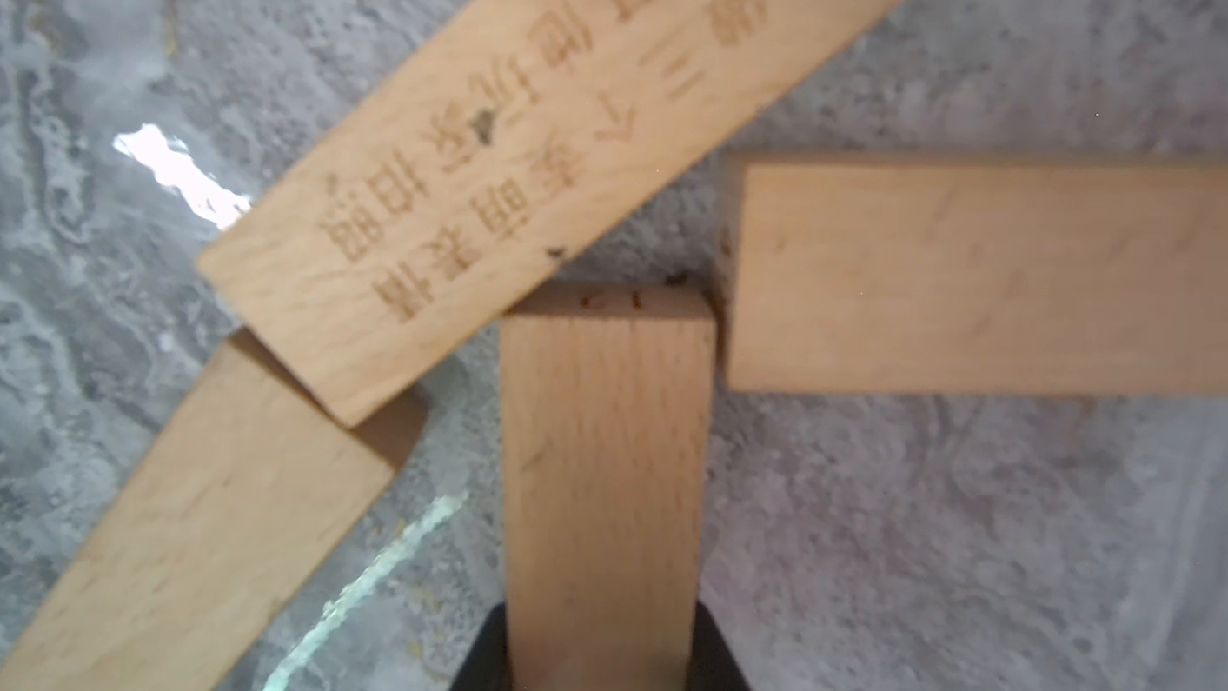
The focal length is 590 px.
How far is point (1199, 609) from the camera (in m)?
0.10
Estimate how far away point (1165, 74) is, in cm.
7.0
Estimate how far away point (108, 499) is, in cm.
9.0
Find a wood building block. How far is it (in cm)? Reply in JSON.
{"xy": [1028, 277], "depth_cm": 6.4}
